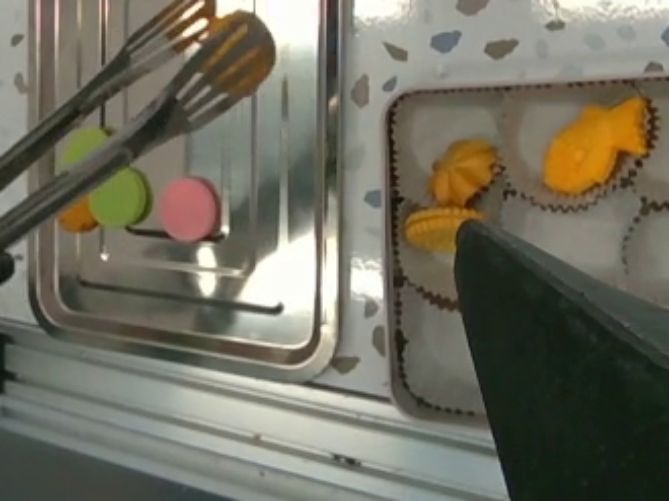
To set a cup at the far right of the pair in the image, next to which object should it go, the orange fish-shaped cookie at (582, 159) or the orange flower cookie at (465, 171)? the orange fish-shaped cookie
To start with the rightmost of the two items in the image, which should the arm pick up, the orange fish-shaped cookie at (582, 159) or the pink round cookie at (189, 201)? the orange fish-shaped cookie
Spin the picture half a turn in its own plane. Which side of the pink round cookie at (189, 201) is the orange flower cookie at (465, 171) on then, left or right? left
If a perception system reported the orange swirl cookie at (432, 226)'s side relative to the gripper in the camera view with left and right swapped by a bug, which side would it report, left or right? left
